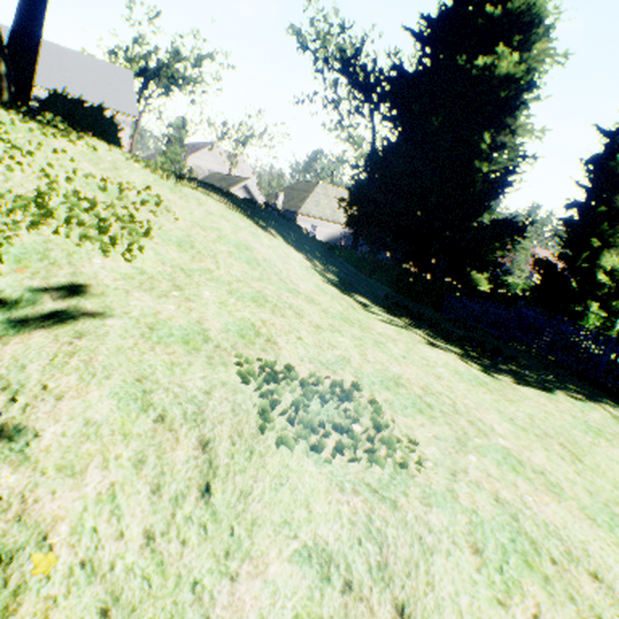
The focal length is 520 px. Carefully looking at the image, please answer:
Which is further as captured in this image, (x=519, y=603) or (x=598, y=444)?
(x=598, y=444)

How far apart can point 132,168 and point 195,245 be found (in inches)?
113

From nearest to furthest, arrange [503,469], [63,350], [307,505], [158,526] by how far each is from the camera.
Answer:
1. [158,526]
2. [307,505]
3. [63,350]
4. [503,469]

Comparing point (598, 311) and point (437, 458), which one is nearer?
point (437, 458)

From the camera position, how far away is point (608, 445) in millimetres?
5885

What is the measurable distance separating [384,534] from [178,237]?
543cm

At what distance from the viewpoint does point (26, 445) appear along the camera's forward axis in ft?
8.96

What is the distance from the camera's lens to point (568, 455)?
5.16 metres

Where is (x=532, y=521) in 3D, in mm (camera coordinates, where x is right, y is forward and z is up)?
(1523, 3514, -1453)

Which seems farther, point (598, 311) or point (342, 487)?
point (598, 311)

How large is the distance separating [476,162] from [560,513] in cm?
3295

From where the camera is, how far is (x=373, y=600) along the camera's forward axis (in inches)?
97.8

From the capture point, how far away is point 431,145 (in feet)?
117

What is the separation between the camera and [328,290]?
8822mm

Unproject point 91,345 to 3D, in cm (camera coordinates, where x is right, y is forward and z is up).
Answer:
(-158, 369, -27)

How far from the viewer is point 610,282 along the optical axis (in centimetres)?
3258

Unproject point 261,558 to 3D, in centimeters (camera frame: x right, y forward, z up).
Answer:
(-24, 260, -128)

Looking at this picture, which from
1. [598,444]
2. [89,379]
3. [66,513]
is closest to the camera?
[66,513]

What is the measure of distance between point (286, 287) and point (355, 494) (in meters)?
4.79

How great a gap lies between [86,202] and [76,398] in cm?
441

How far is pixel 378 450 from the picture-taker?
3661mm

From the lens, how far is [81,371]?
338 cm

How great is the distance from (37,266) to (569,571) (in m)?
4.96
